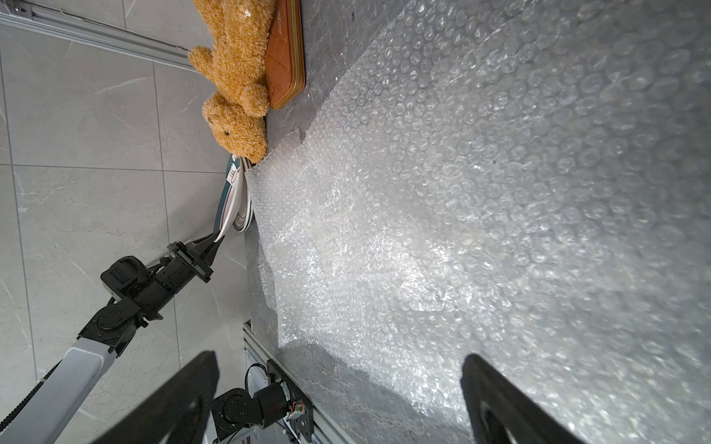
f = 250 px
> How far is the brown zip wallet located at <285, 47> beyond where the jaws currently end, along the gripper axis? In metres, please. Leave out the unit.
0.389
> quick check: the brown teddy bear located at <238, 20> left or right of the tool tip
left
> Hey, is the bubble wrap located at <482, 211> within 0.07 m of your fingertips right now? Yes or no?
No
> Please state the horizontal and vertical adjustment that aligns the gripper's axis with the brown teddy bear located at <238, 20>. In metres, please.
left 0.157, up 0.170
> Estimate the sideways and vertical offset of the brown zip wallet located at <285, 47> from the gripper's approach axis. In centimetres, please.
left 9.5, up 14.2
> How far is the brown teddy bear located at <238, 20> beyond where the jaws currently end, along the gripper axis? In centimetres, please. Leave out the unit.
37.6
